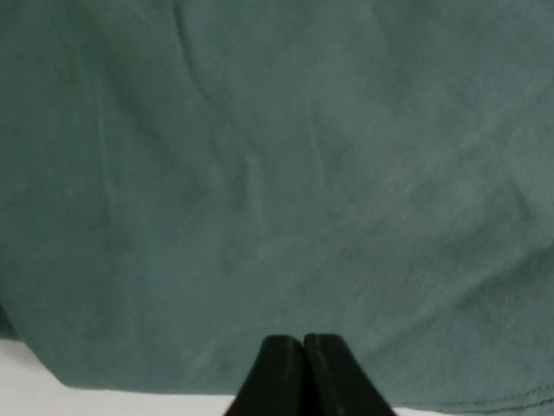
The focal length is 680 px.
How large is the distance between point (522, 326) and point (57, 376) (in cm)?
14.6

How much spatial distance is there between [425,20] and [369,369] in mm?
120

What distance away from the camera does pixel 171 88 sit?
0.753 ft

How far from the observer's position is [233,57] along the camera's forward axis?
233 millimetres

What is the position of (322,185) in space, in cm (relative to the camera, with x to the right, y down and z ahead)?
(1.5, -0.7, 22.5)

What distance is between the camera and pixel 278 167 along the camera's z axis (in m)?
0.225

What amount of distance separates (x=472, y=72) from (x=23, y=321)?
0.168 meters

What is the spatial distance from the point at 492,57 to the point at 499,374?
0.347 ft

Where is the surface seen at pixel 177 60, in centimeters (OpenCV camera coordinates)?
(-3.4, -5.0, 23.2)

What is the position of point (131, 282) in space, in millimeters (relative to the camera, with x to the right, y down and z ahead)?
(-46, 23, 216)

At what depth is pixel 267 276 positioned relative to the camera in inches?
8.60

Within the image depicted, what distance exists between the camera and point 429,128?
9.08 inches

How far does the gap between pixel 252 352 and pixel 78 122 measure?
0.094 metres

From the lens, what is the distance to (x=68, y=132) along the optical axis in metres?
0.225

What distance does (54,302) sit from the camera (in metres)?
0.213

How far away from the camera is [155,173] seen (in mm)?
223

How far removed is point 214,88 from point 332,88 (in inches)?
1.58

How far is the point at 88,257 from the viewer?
217mm
